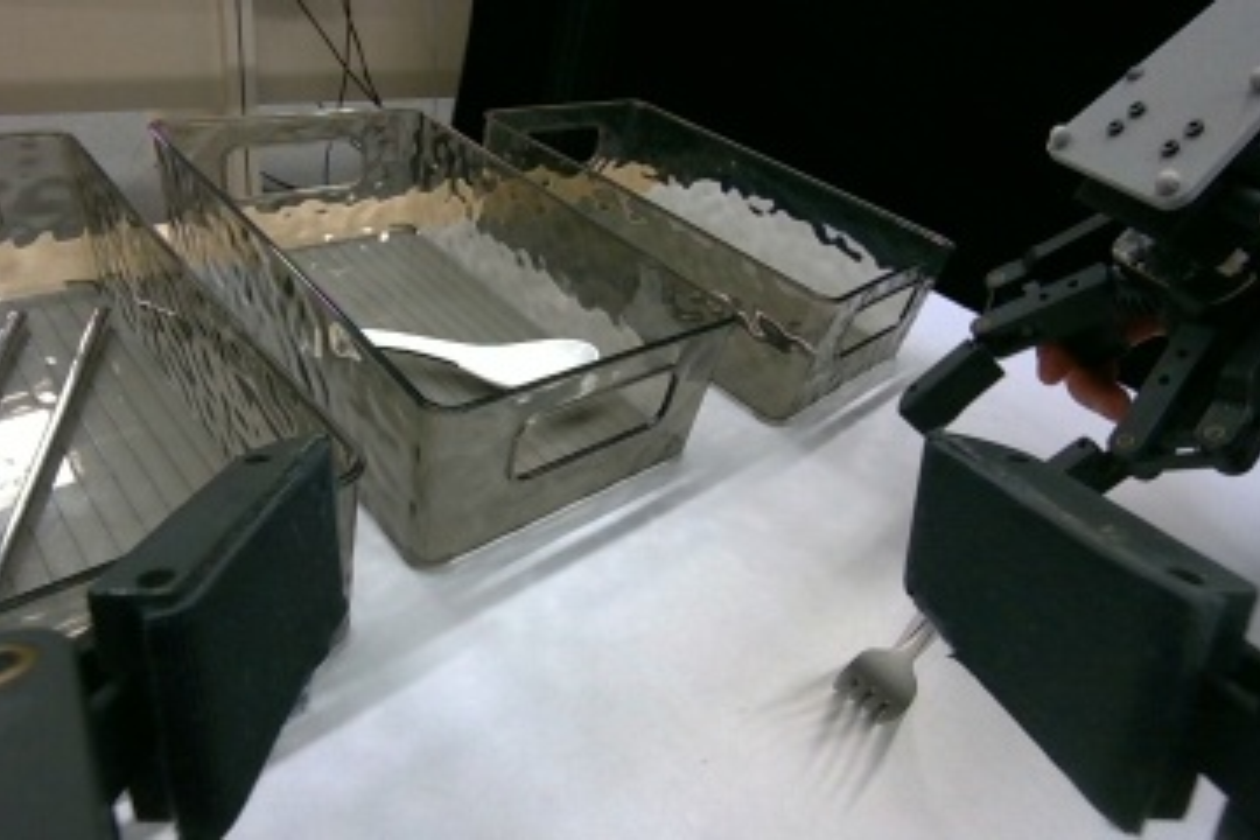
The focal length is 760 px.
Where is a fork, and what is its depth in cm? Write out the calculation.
Pixel: (880, 677)
Endpoints: (877, 649), (916, 689)
Span in the image = sqrt((916 - 877)^2 + (689 - 649)^2) = 56 px
Real span ≈ 2.0 cm
Distance = focal length * real span / span in the image = 760 * 2.0 / 56 = 27.1 cm
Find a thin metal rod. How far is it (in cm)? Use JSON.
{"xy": [43, 463], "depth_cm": 28.0}
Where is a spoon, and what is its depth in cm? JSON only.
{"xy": [519, 362], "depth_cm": 37.1}
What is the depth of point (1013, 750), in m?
0.264
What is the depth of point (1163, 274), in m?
0.251
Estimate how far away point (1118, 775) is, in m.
0.068
